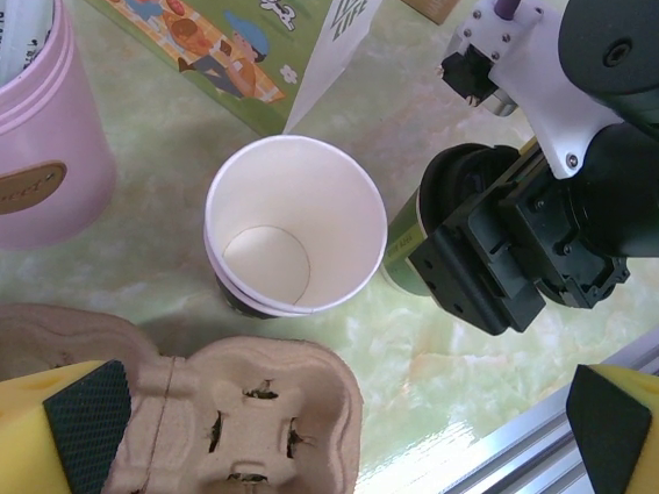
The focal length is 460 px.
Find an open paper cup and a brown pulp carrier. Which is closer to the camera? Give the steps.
Open paper cup: at (295, 227), depth ≈ 31.3 cm
Brown pulp carrier: at (214, 413), depth ≈ 26.5 cm
Compare the depths: 26.5 < 31.3
Closer: brown pulp carrier
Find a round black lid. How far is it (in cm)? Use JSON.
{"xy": [449, 186], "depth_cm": 25.7}
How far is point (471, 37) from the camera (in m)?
0.185
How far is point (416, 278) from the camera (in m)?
0.313
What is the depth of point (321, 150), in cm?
23.8
